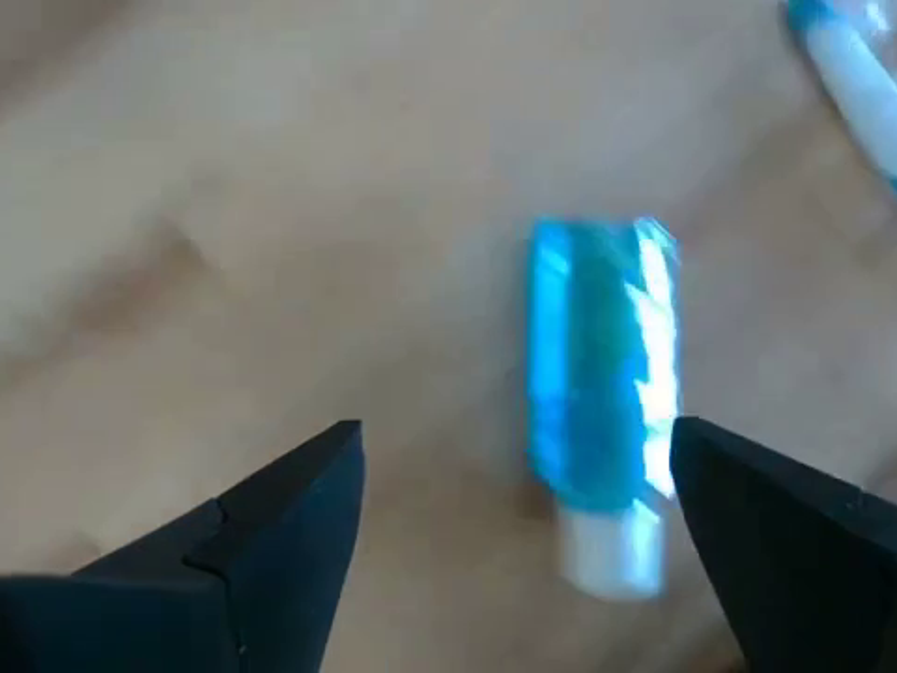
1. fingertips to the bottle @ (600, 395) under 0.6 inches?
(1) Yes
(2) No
2
